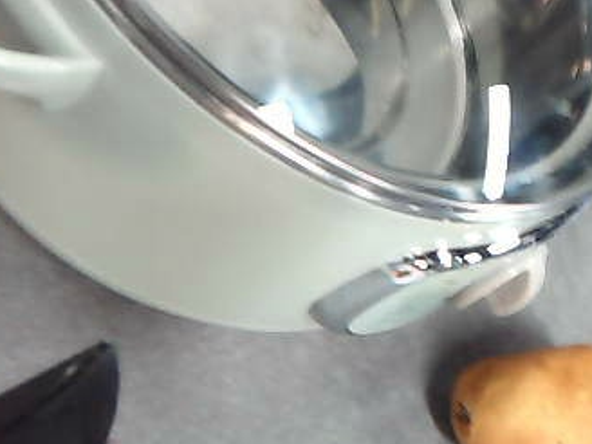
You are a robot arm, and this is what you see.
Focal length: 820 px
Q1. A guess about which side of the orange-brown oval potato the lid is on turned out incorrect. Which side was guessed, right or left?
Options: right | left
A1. right

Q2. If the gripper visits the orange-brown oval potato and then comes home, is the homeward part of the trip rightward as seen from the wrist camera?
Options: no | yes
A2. no

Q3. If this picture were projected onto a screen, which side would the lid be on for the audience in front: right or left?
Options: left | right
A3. right

